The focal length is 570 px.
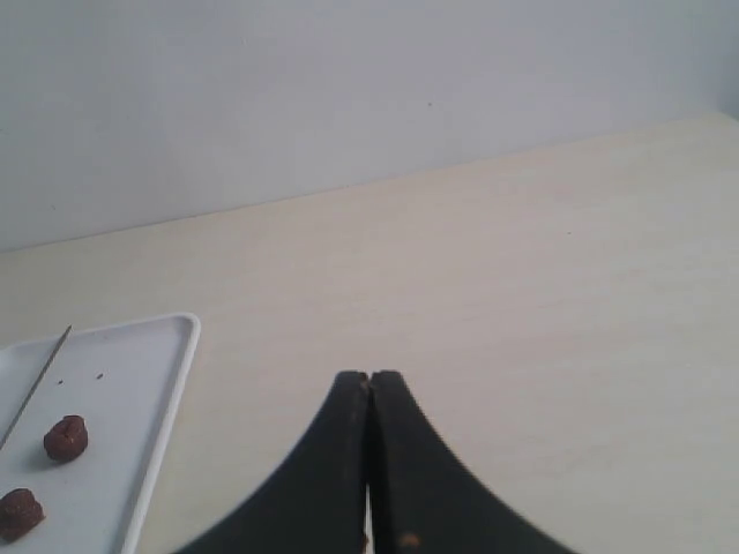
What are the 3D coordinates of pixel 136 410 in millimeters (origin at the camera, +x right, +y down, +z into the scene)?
(-164, 111, 407)

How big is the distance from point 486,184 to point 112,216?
442 mm

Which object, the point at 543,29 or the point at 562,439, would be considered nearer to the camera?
the point at 562,439

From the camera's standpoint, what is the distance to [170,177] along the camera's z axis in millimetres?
662

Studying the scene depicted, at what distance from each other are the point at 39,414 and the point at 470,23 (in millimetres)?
521

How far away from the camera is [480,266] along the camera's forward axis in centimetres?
49.7

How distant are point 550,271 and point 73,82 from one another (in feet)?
1.676

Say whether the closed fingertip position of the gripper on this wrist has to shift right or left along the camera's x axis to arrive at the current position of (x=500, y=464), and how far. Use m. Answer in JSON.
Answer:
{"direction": "right", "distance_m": 0.077}

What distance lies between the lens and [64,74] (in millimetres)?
591

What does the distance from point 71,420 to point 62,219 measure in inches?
14.37

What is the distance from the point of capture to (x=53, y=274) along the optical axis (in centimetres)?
62.5

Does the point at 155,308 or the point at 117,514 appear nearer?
the point at 117,514

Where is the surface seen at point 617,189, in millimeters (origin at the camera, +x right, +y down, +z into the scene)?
(247, -64, 567)

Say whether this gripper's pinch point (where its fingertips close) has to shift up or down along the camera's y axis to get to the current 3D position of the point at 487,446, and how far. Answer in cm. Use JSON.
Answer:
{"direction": "down", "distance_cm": 8.2}

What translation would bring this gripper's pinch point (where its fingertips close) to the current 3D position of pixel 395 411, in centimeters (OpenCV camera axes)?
(0.5, -0.5, -2.4)

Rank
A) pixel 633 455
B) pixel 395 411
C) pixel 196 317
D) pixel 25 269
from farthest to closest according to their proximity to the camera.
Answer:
pixel 25 269 > pixel 196 317 > pixel 633 455 > pixel 395 411

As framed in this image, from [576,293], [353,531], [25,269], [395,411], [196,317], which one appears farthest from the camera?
[25,269]

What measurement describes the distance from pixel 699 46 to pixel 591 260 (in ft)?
1.037

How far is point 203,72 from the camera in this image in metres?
0.598

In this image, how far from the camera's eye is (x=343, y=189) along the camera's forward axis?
68.6cm

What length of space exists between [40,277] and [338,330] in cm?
37.4

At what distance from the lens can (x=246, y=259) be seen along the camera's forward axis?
58.2 cm

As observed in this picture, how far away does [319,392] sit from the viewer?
40.0 centimetres

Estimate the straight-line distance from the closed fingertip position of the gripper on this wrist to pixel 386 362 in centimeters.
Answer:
29.8

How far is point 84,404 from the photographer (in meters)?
0.420

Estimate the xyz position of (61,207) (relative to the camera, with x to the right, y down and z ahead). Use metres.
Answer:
(-0.360, -0.055, 0.675)

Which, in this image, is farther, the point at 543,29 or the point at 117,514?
the point at 543,29
